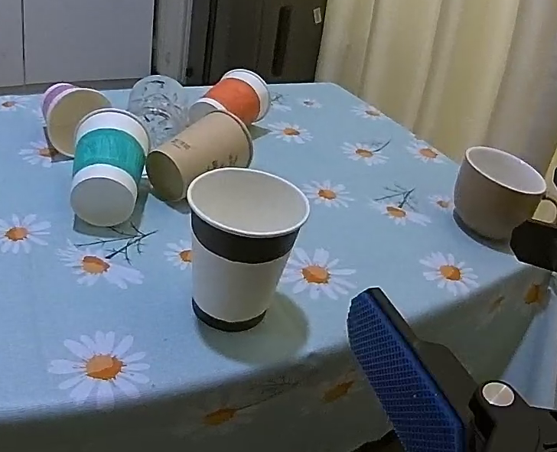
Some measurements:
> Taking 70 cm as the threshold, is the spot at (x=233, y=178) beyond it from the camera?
nope
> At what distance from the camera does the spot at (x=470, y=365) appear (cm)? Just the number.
50.8
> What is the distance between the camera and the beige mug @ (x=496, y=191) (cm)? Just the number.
43.7
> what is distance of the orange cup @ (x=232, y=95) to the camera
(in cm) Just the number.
53.8
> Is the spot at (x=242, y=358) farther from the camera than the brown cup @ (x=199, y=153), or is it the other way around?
brown cup @ (x=199, y=153)
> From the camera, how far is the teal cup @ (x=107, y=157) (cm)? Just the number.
36.5
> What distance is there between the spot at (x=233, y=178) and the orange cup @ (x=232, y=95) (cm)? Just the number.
25.6
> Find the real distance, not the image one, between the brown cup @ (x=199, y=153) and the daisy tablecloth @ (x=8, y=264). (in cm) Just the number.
19.2
